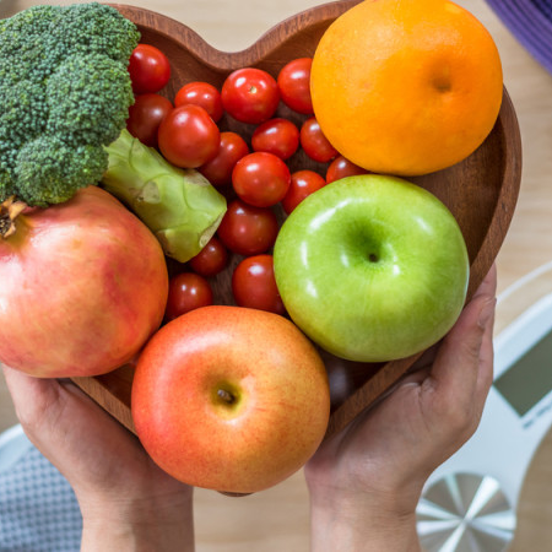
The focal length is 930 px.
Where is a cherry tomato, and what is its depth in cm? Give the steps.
Position in the image: (188, 136)
Opposite edges: (183, 106), (194, 167)
Apparent size = sqrt((194 - 183)^2 + (167 - 106)^2) = 62 px
Physical size ≈ 2.7 cm
Distance from the camera = focal length * physical size / apparent size = 930 * 2.7 / 62 = 40.5 cm
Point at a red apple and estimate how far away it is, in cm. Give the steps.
Position in the image: (230, 399)
Opposite edges: (131, 389), (328, 409)
Apparent size = sqrt((328 - 131)^2 + (409 - 389)^2) = 198 px
Physical size ≈ 7.9 cm
Distance from the camera = focal length * physical size / apparent size = 930 * 7.9 / 198 = 37.1 cm
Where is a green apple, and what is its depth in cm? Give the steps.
Position in the image: (372, 268)
Opposite edges: (279, 238), (463, 295)
Apparent size = sqrt((463 - 279)^2 + (295 - 238)^2) = 193 px
Physical size ≈ 7.9 cm
Distance from the camera = focal length * physical size / apparent size = 930 * 7.9 / 193 = 38.1 cm
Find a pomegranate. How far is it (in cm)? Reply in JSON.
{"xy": [66, 285], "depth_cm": 36.4}
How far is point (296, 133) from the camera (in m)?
0.426
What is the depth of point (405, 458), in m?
0.451
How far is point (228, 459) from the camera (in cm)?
36.7
